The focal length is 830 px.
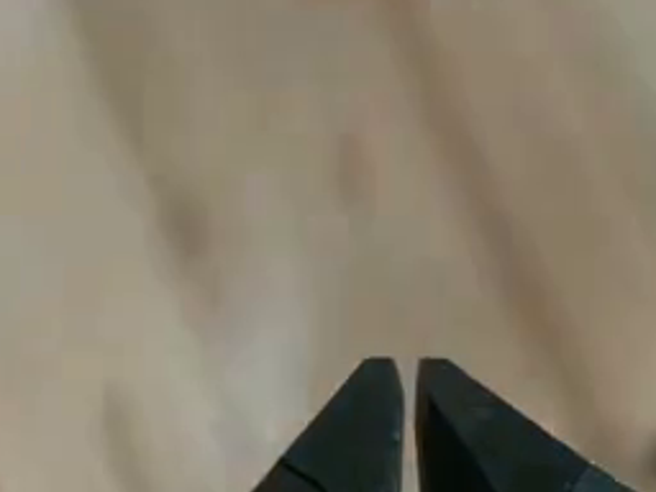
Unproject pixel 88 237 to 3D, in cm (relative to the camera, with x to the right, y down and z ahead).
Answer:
(-9.3, -0.3, 32.7)

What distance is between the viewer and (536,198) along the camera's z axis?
0.31 metres

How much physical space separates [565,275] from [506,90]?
0.07 meters

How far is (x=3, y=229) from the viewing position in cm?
33.1

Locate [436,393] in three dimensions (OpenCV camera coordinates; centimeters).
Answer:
(1.2, 1.7, 9.3)

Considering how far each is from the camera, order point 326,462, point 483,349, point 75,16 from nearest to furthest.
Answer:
point 326,462, point 483,349, point 75,16

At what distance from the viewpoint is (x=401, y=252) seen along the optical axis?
1.034 ft

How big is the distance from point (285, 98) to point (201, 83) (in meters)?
0.03

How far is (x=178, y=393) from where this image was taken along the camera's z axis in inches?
12.57

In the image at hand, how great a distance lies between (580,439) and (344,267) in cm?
10.8

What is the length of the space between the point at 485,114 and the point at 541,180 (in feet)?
0.11

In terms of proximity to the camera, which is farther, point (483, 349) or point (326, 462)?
point (483, 349)

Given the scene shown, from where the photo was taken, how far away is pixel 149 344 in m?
0.32

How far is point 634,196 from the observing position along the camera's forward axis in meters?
0.31

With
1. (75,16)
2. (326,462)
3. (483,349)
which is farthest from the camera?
(75,16)

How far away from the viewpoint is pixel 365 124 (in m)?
0.32

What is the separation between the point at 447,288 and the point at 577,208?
5.7 cm

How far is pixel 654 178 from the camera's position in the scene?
1.010 ft

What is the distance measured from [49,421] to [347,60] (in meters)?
0.18

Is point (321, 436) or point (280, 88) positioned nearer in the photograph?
point (321, 436)

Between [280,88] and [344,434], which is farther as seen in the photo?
[280,88]

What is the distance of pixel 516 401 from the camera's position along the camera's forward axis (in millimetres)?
307

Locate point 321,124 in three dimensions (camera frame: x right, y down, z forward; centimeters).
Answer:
(-0.2, -4.7, 32.2)
